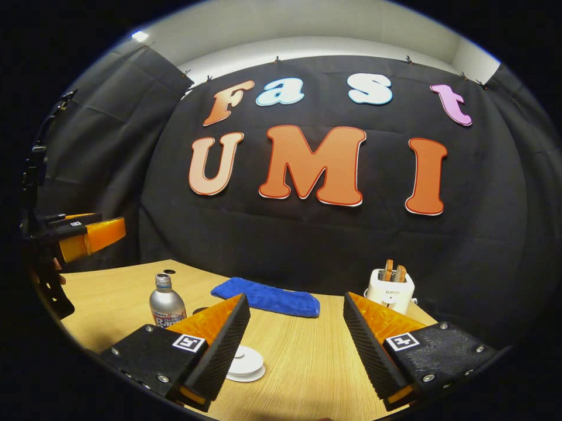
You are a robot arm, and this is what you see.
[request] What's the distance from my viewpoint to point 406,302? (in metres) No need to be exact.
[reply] 0.30
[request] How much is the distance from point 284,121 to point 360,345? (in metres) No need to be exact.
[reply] 0.77
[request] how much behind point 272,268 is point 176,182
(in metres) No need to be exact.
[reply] 0.17
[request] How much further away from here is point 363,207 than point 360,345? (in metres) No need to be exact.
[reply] 0.46
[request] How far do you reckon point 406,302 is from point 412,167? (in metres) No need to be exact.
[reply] 0.45
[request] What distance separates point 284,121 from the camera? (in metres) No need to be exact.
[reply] 0.67
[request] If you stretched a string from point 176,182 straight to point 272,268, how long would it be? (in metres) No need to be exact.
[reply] 0.65
